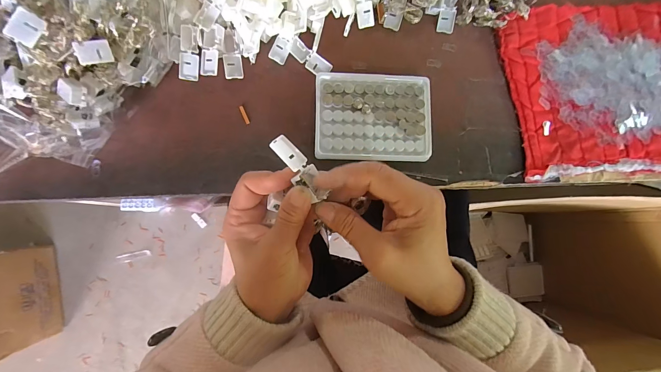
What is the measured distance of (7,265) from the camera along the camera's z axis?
31.63 inches

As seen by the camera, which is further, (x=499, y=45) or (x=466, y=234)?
(x=466, y=234)

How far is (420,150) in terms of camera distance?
347 mm

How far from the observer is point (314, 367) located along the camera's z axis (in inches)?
9.27

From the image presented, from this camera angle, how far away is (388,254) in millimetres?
208

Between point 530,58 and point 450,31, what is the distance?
10.4 centimetres

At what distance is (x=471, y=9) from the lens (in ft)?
1.239

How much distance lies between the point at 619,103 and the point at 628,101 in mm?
10

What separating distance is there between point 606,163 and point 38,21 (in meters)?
0.600

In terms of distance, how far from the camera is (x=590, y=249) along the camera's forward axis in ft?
2.942

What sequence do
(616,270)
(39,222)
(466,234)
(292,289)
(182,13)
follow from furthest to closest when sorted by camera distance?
(39,222)
(616,270)
(466,234)
(182,13)
(292,289)

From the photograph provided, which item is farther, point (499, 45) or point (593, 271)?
point (593, 271)

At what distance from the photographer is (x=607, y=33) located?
1.283 ft

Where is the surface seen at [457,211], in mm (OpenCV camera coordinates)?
(216, 43, 522)

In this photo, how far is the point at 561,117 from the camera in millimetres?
376

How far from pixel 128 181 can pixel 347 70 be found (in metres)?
0.275

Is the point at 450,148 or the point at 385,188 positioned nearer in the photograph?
the point at 385,188

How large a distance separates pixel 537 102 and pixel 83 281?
127.3cm

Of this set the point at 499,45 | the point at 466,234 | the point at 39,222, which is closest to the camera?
the point at 499,45

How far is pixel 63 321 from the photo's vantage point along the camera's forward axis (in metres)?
0.958

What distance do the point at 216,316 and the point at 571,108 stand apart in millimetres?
458

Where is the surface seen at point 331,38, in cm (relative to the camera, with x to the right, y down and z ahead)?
(0.1, -17.4, 36.3)

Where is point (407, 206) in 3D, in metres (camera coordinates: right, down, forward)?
(0.052, 0.014, 0.208)
